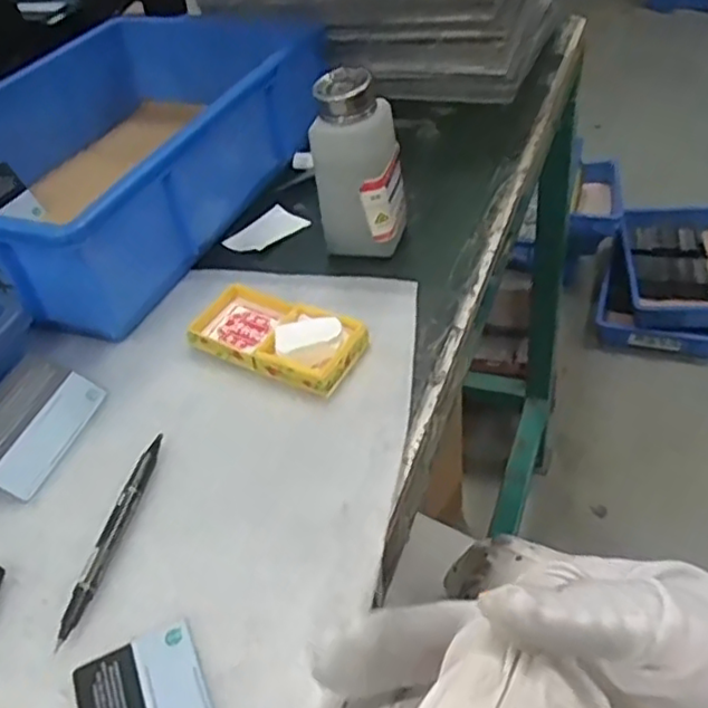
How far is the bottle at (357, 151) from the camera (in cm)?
51.2
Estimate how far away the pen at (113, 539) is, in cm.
38.1
